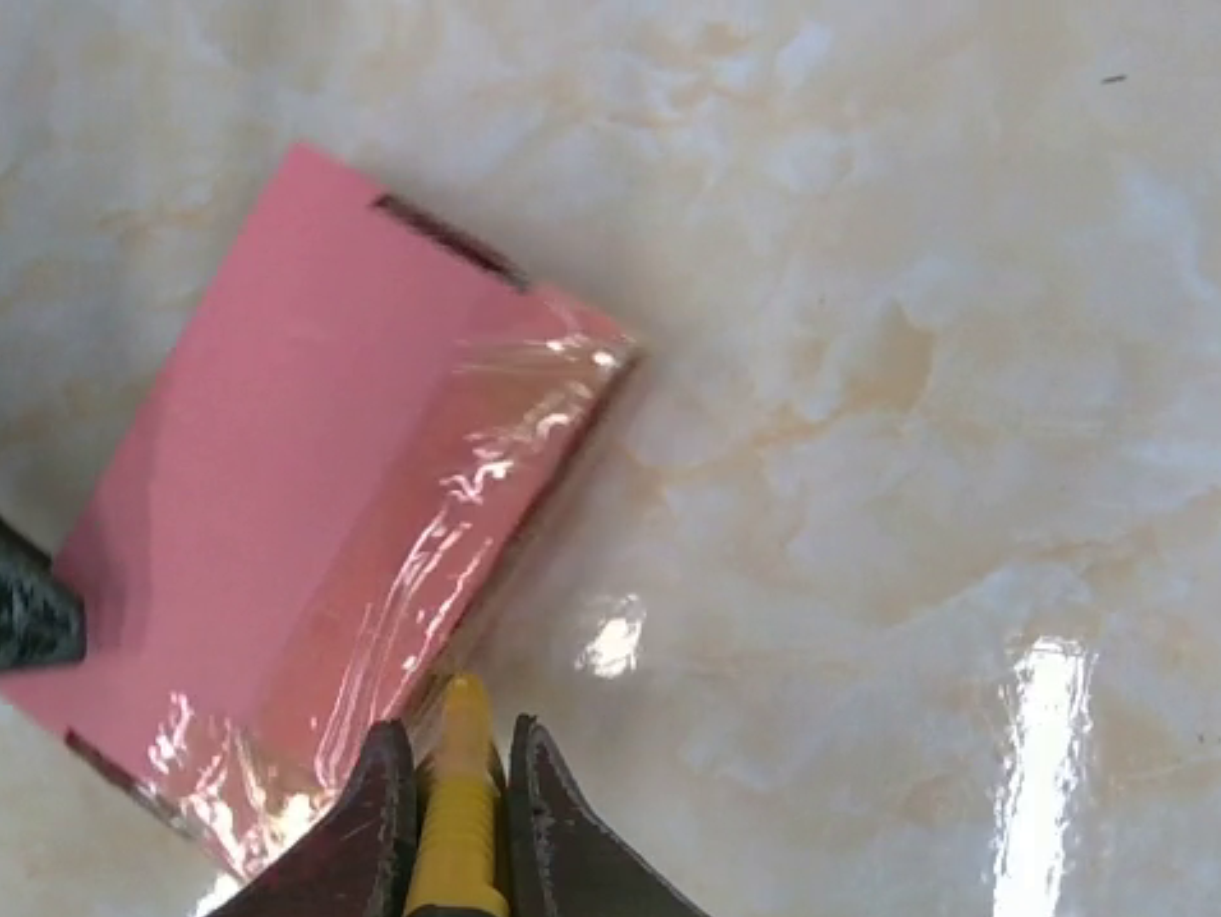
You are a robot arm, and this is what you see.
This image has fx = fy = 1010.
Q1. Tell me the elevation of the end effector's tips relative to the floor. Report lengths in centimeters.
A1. The fingertips are 6.1 cm off the floor.

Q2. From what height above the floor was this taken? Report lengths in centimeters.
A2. The camera is 20.5 cm above the floor.

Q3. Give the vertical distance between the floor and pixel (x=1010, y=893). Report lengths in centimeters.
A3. Measured up from the floor, pixel (x=1010, y=893) is at 0.0 cm.

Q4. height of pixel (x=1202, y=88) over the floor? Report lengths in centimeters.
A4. Measured up from the floor, pixel (x=1202, y=88) is at 0.0 cm.

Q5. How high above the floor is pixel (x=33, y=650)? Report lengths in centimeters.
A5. Relative to the floor, the height of pixel (x=33, y=650) is 4.6 cm.

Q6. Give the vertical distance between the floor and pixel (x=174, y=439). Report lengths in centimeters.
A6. Pixel (x=174, y=439) is 2.8 cm above the floor.

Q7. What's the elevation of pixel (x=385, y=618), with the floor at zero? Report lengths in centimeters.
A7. Pixel (x=385, y=618) is 2.7 cm above the floor.

